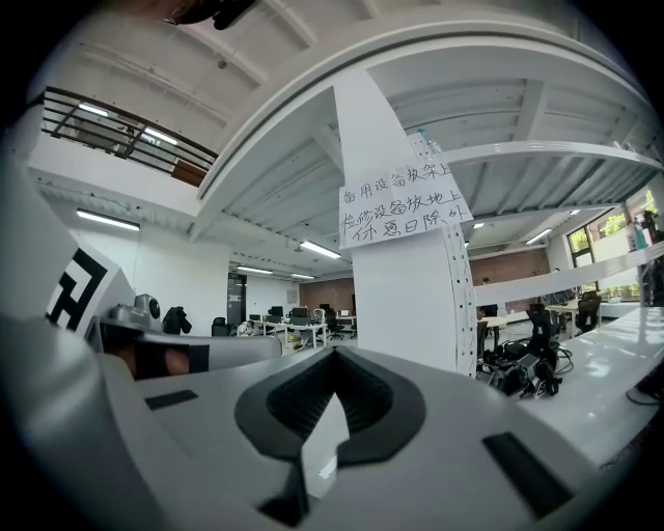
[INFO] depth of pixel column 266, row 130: 92.2 centimetres.
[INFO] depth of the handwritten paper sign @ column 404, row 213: 32.8 centimetres.
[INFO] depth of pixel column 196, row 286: 247.2 centimetres.
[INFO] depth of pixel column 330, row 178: 177.8 centimetres.
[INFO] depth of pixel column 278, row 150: 107.3 centimetres.
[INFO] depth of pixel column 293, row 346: 423.6 centimetres.
